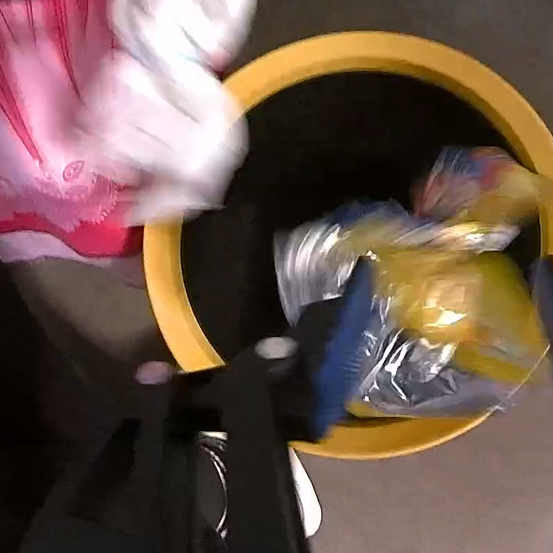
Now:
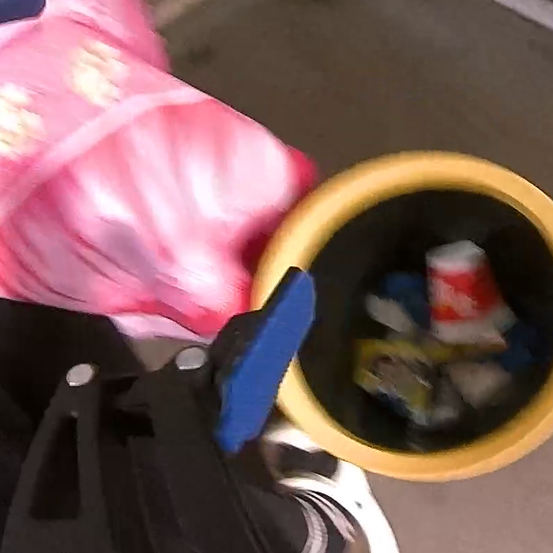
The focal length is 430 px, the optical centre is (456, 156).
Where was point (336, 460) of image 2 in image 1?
hidden
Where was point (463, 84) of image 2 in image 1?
out of view
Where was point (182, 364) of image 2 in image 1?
on the gripper
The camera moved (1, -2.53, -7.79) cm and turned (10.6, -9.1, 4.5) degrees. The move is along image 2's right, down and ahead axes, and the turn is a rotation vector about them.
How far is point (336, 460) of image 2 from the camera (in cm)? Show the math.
Same point in image 1: hidden, so can't triangulate
Estimated depth ≈ 40.8 cm
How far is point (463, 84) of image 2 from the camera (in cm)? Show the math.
Same point in image 1: out of view, so can't triangulate
Estimated depth ≈ 82.5 cm
